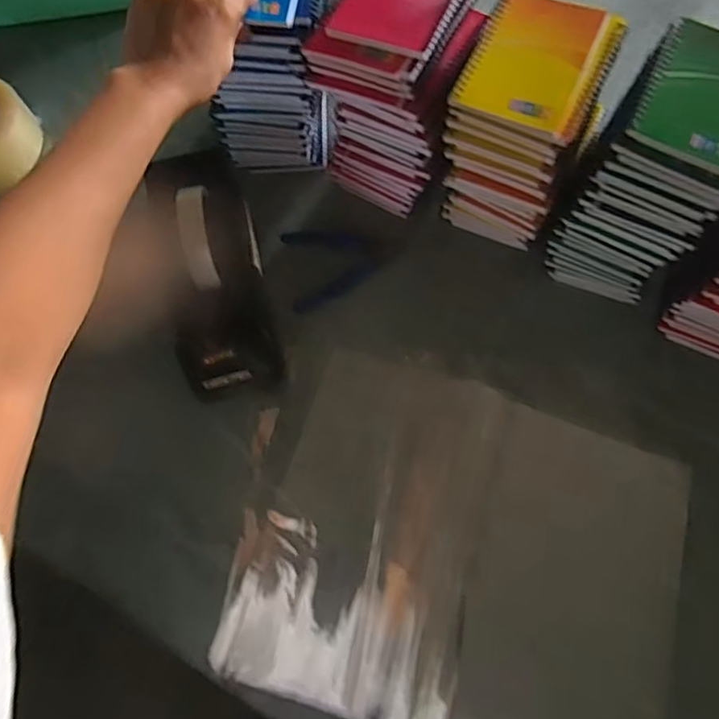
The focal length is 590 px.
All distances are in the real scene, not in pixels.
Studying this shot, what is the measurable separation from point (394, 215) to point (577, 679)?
41.9 centimetres

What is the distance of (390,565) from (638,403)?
25.5 cm

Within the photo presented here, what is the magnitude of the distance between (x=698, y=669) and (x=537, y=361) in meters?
0.252

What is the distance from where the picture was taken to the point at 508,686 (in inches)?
18.55

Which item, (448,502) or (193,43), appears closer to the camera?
(193,43)

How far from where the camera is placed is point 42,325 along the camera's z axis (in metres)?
0.303

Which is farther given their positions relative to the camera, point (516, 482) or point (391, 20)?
point (516, 482)

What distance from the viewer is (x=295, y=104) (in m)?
0.521

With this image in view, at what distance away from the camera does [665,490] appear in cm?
47.8

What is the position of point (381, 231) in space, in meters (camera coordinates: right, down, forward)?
(0.024, -0.131, 0.575)

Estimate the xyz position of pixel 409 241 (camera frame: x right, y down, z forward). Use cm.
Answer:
(5.1, -12.0, 56.6)

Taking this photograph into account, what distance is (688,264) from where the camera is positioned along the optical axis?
504mm

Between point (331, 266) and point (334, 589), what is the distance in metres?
0.279

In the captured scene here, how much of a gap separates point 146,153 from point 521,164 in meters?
0.273

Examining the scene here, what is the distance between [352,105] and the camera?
18.39 inches

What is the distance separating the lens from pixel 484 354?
0.519 metres

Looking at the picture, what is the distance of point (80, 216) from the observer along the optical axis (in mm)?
322

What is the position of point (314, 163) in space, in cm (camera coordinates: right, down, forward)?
(-4.6, -21.2, 60.3)

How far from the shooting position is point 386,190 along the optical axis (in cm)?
54.8

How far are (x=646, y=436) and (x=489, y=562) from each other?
16.9cm

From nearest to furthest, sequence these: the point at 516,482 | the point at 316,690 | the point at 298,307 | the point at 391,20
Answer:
the point at 391,20, the point at 316,690, the point at 516,482, the point at 298,307

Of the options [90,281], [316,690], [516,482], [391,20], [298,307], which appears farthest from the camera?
[298,307]

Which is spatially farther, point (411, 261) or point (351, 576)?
point (411, 261)
